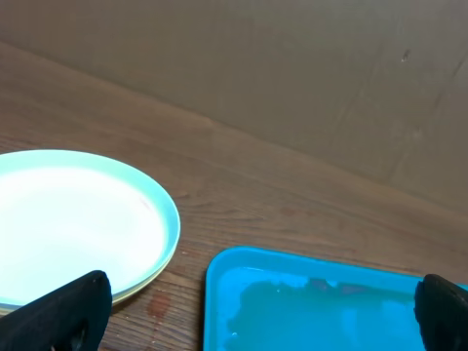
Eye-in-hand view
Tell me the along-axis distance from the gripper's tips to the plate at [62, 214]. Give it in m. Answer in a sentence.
Measured along the approach axis, the fingertips are short of the plate at [62, 214] by 0.172m.

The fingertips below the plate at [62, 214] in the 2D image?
Yes.

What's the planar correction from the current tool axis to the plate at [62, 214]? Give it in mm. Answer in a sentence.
In the gripper's frame, pointing the fingers straight at the plate at [62, 214] calls for a shift of 185mm left and 86mm down.

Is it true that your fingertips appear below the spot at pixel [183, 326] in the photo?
No.

